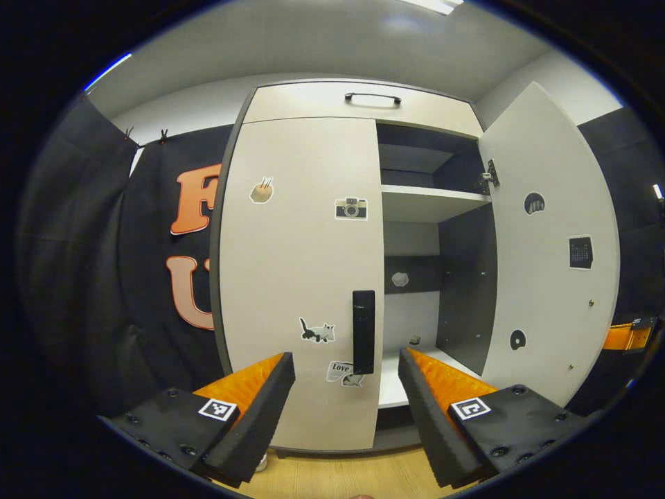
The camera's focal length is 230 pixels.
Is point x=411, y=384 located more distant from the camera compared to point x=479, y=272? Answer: no
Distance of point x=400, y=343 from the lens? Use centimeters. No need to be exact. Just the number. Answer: 62
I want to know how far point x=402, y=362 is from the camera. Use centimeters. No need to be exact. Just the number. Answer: 13
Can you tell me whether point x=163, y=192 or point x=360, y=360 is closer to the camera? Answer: point x=360, y=360
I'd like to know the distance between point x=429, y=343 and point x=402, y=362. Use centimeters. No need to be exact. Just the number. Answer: 62
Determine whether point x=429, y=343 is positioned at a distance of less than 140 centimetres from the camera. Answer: yes
